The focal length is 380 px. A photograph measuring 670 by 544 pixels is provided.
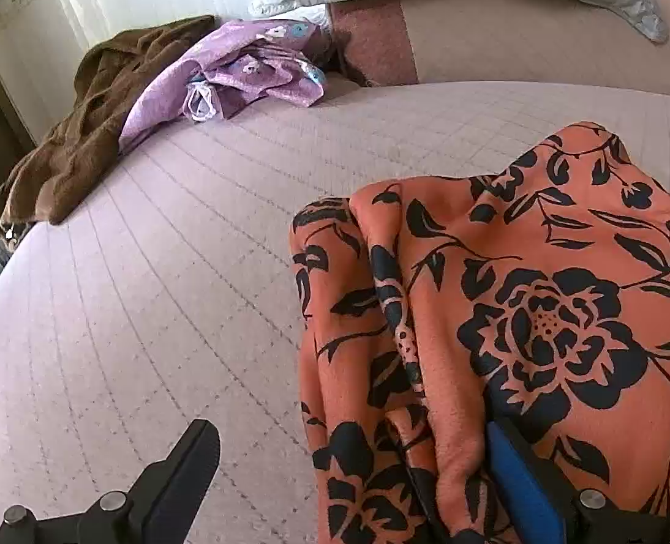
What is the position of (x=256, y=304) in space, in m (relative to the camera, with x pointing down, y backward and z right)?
(0.019, -0.220, -0.046)

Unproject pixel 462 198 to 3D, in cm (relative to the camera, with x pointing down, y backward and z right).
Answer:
(-4.0, -19.0, 6.7)

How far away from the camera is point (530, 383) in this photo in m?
0.107

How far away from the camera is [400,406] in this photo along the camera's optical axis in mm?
114

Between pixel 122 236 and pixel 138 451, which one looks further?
pixel 122 236

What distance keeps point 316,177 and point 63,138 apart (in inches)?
17.89

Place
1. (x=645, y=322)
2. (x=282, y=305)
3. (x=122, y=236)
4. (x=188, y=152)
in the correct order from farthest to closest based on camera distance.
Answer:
(x=188, y=152) > (x=122, y=236) > (x=282, y=305) > (x=645, y=322)

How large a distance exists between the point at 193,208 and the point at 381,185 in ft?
0.681

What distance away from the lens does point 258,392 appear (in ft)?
0.574

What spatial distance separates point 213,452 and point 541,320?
12.3cm

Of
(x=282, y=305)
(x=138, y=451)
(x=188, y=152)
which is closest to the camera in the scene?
(x=138, y=451)

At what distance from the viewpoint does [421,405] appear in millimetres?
113

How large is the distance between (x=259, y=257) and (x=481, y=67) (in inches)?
18.27

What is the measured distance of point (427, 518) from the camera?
0.281 ft

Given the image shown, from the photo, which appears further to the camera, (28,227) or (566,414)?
(28,227)

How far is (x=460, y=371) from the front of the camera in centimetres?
11.0

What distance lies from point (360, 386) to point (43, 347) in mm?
288

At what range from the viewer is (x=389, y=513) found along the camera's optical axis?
0.088 meters

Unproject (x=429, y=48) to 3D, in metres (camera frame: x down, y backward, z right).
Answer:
(-0.335, -0.472, 0.134)

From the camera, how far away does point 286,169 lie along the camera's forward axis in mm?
337

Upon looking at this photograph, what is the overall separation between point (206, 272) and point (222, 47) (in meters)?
0.324

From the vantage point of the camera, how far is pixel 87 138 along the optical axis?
442 millimetres

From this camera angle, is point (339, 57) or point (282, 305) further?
point (339, 57)
